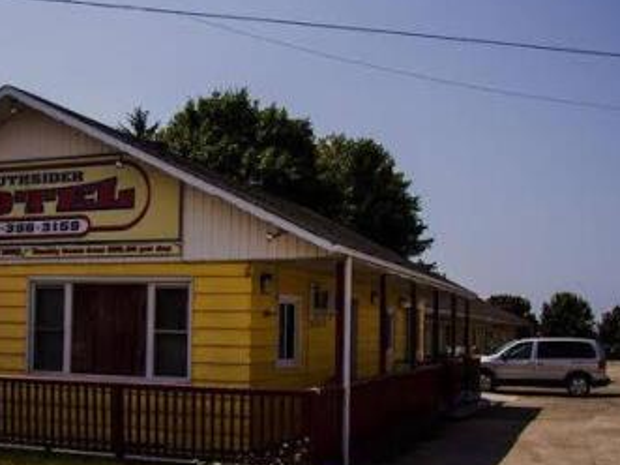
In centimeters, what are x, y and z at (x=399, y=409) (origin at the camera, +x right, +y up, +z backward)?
(160, -317, -1628)

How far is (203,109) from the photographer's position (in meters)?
45.9

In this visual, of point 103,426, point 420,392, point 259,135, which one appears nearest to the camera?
point 103,426

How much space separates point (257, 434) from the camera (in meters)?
12.0

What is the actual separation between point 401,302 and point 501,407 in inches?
149

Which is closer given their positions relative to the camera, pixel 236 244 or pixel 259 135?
pixel 236 244

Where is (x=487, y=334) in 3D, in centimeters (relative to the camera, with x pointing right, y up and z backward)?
(1313, -759, -6811)

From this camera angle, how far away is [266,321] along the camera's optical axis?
546 inches

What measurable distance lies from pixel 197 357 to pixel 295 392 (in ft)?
8.16

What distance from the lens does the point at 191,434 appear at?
12.1 metres

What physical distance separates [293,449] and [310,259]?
2754 millimetres

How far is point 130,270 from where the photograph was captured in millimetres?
14053

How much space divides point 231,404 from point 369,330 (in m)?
9.03

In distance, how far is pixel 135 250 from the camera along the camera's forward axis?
14015 mm

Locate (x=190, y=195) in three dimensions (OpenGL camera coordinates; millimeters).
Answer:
(-1823, 553, -13715)

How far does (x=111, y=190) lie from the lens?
46.9ft

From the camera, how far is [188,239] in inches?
537

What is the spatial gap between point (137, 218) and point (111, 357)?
7.33 ft

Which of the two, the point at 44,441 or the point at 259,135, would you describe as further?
the point at 259,135

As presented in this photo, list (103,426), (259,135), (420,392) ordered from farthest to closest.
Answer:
1. (259,135)
2. (420,392)
3. (103,426)

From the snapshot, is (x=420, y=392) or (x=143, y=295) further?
(x=420, y=392)

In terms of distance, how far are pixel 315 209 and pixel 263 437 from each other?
35.1 metres

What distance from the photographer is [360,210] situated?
51669mm
